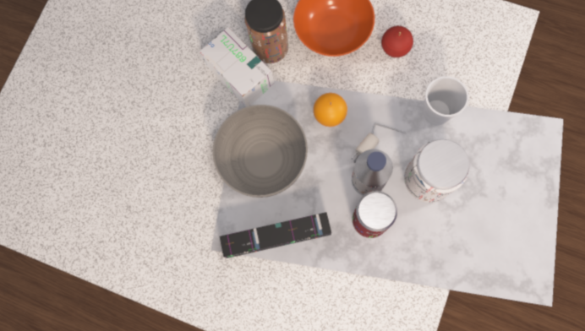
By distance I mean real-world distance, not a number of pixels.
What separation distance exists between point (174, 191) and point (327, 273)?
0.324m

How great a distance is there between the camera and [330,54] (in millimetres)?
1053

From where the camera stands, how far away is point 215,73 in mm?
1053

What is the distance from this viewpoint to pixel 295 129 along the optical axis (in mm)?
1001

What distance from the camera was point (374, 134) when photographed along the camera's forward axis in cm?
100.4

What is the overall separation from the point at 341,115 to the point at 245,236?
27.7cm

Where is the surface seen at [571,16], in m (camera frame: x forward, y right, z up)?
(2.043, 1.026, 0.550)

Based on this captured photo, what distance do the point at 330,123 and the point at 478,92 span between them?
0.294 metres

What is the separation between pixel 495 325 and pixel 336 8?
124.9cm

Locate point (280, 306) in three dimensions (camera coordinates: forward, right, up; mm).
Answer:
(980, -22, -251)

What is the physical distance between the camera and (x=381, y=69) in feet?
3.512

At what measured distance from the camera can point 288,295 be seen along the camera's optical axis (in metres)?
0.984

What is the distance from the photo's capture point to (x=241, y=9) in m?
1.113

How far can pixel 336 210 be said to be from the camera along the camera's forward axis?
3.316 ft

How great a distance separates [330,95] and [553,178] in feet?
1.412

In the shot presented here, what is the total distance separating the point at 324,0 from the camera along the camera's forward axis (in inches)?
42.82

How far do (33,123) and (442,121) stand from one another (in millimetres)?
786

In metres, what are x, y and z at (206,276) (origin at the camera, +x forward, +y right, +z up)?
(0.998, -0.156, -0.202)
